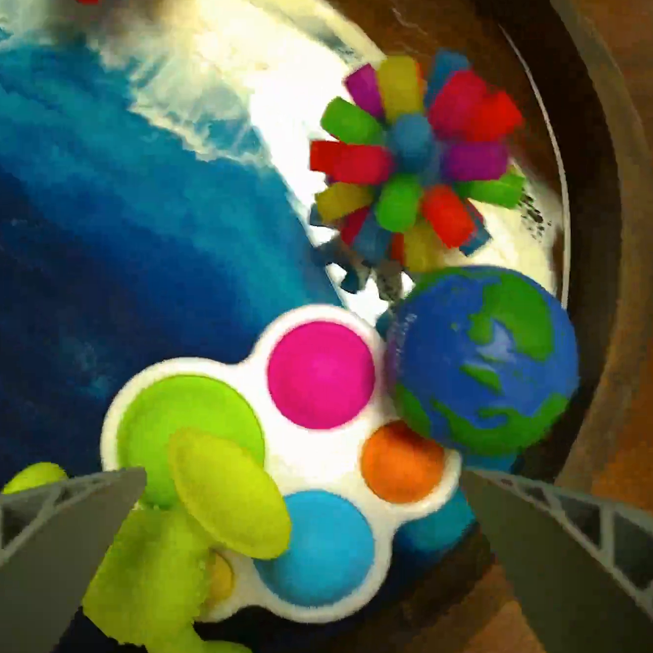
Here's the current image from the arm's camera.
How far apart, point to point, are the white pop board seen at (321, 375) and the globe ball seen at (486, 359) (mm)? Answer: 70 millimetres
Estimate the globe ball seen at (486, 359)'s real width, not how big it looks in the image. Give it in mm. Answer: 59 millimetres
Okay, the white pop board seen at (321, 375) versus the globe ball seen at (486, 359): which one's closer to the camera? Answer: The globe ball
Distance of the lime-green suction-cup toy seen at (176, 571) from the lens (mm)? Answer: 146 millimetres
